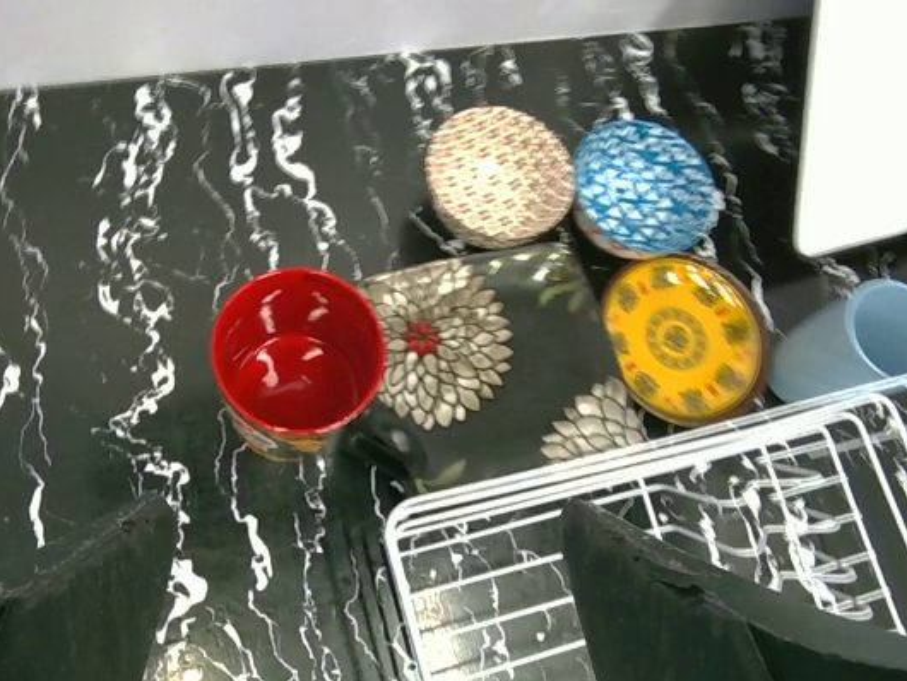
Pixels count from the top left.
[request] To land on the blue bowl seen at (644, 187), should the yellow plate seen at (687, 332) move up or down on screen?
[reply] Up
[request] Would the beige-brown patterned bowl seen at (500, 170) be too wide to fit between fingers spread 0.2 m apart? Reply YES or NO.
[reply] NO
[request] Does the blue bowl seen at (644, 187) have a width below 0.05 m? Reply YES or NO.
[reply] NO
[request] If the patterned dish seen at (503, 384) were picked up and set down at the blue bowl seen at (644, 187), which way would it have moved across the image: left or right?
[reply] Right
[request] right or left: where does the light blue cup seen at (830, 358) have to go to get to the red mug?
[reply] Left
